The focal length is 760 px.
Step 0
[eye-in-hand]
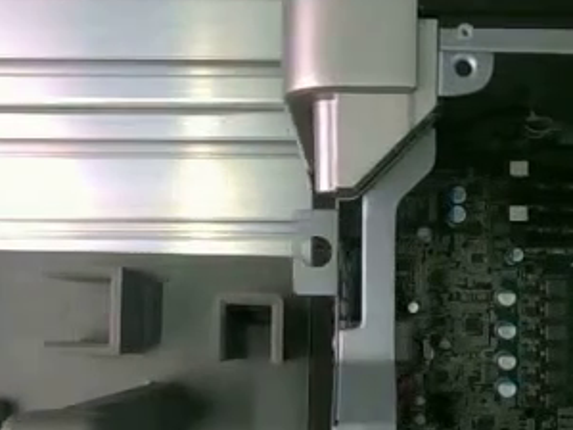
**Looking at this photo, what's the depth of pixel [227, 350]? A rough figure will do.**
13 inches.

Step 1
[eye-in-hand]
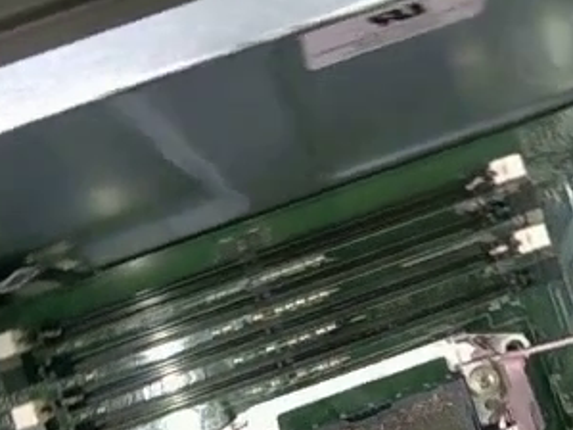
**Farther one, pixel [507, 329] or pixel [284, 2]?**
Pixel [507, 329].

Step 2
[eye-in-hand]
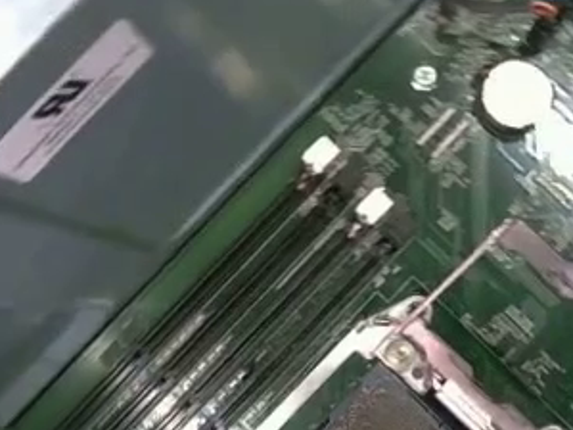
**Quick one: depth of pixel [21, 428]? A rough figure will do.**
9 inches.

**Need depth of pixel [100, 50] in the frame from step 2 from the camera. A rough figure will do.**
5 inches.

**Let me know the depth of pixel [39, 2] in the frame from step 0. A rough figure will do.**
16 inches.

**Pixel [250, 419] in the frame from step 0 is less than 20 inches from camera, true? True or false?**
True.

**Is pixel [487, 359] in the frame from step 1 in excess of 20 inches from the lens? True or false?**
False.

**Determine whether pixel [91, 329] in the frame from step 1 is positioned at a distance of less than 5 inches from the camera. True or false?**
False.

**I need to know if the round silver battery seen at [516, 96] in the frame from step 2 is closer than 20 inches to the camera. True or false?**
True.

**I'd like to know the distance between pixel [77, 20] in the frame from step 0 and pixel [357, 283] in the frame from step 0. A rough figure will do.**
10 inches.

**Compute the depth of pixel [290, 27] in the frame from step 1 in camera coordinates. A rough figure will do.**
3 inches.

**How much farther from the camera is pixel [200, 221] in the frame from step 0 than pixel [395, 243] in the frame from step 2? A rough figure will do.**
6 inches.

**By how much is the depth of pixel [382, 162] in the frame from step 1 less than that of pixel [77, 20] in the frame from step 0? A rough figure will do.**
7 inches.

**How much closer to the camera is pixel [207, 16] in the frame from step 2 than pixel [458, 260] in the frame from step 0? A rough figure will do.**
8 inches.

